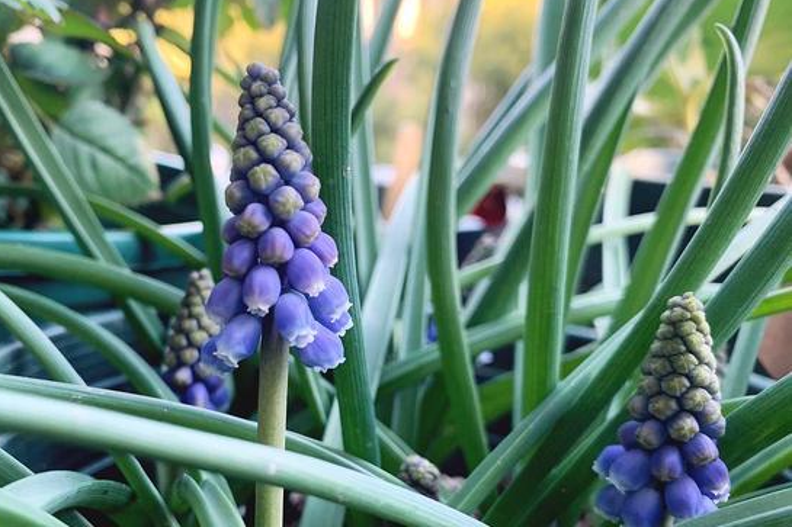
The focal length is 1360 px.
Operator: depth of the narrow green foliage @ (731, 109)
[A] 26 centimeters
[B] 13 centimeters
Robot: A
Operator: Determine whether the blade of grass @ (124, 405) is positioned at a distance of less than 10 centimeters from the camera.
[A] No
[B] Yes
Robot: A
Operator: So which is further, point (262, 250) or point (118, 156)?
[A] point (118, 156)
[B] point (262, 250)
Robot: A
